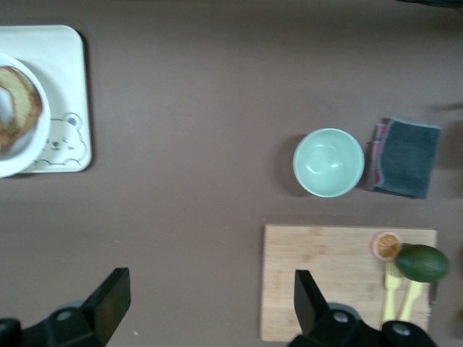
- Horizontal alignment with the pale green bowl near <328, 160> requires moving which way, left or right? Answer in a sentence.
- Aligning the TCP with the pale green bowl near <328, 160> requires a shift to the right.
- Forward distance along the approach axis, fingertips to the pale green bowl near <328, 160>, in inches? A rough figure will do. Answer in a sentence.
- In the gripper's forward direction, the gap from the tips to the pale green bowl near <328, 160> measures 14 in.
